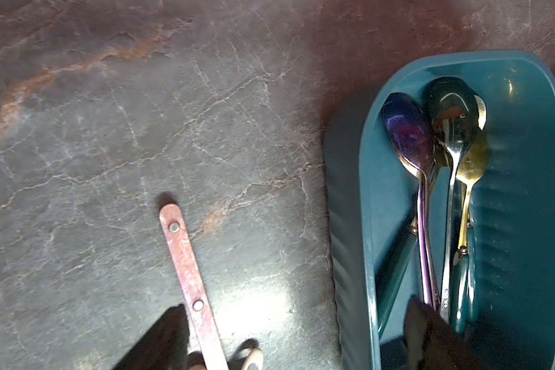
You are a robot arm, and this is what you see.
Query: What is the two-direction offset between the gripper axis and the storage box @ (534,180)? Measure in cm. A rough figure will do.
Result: To line the gripper up with the storage box @ (534,180) in its own frame, it should move 17 centimetres right and 4 centimetres down.
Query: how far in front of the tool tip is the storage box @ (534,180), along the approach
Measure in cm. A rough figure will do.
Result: The storage box @ (534,180) lies ahead of the gripper tips, along the gripper axis, by 13 centimetres.
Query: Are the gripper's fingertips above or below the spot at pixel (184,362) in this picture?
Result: The gripper's fingertips appear above the spot at pixel (184,362) in the picture.
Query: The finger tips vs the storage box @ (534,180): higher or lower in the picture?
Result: The finger tips are lower in the picture.
